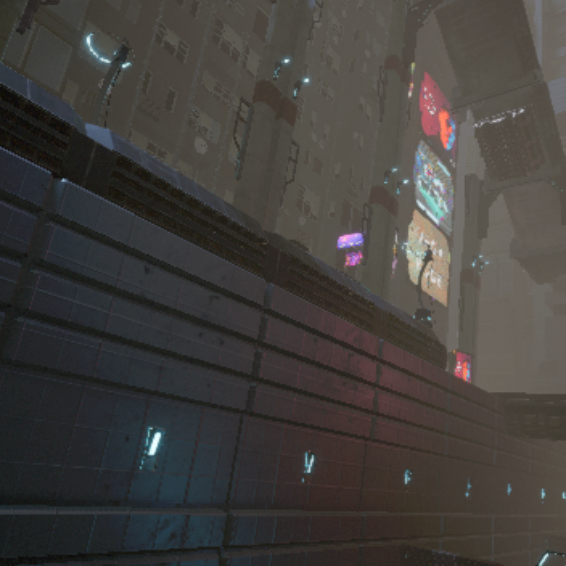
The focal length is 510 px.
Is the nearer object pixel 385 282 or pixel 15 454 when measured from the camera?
pixel 15 454

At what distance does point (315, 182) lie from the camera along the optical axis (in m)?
35.3

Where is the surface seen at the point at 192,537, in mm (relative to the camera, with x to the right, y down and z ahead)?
(-1999, 5739, 11587)

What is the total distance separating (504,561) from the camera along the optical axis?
25059 mm

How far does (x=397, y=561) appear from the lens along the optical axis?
58.1 ft

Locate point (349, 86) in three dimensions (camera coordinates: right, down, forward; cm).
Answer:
(507, -1451, 3824)

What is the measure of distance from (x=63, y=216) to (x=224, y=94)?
23097 mm

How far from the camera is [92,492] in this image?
10.3m

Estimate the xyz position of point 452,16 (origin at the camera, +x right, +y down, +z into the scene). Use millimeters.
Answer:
(10843, -16813, 32349)

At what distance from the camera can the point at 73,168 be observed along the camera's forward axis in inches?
439

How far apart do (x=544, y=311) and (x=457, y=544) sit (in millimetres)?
49510

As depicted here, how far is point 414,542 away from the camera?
61.4 ft

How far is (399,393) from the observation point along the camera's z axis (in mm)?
19030

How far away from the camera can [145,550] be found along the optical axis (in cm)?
1074

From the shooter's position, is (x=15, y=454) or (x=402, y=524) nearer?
(x=15, y=454)

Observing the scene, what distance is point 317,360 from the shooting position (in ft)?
51.1

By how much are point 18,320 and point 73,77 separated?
17107 mm

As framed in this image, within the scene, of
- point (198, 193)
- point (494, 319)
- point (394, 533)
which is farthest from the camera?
point (494, 319)

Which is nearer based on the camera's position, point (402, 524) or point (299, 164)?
point (402, 524)

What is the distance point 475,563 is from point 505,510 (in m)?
12.2

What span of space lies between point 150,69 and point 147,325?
62.3ft

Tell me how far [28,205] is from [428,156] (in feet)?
139

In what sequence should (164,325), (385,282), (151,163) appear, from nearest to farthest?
(164,325)
(151,163)
(385,282)
